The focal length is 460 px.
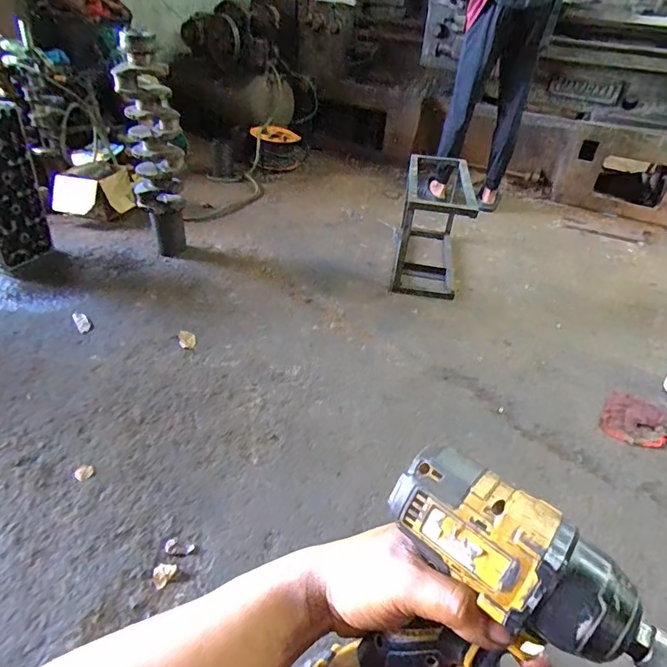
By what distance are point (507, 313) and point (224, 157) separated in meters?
1.858

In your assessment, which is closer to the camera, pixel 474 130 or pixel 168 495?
pixel 168 495

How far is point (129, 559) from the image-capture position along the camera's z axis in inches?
34.03

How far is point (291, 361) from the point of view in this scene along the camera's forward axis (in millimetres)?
1370

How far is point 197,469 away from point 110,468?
0.190 metres

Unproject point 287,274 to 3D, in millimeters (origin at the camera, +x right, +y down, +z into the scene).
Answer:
(-177, -229, 1791)

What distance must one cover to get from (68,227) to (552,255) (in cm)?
205.3

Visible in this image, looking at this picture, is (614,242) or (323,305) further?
(614,242)

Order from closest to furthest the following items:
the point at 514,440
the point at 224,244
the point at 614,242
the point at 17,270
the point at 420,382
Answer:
the point at 514,440
the point at 420,382
the point at 17,270
the point at 224,244
the point at 614,242

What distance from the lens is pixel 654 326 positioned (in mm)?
1607

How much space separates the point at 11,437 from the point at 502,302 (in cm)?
154.0

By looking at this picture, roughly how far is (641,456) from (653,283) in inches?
43.60

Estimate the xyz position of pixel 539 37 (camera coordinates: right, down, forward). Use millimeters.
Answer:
(876, -1258, 1959)

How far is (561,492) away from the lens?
1.058 meters

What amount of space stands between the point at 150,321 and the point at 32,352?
12.60 inches

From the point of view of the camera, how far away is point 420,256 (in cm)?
205.3

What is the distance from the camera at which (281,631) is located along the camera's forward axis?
0.278 metres

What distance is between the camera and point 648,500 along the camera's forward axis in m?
1.060

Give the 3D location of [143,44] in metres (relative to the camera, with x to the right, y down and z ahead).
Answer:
(-0.629, -0.955, 1.520)

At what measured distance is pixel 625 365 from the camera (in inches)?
57.39

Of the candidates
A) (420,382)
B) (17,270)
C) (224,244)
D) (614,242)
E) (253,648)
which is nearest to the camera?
(253,648)

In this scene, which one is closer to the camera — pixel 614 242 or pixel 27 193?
pixel 27 193

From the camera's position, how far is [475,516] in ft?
0.809
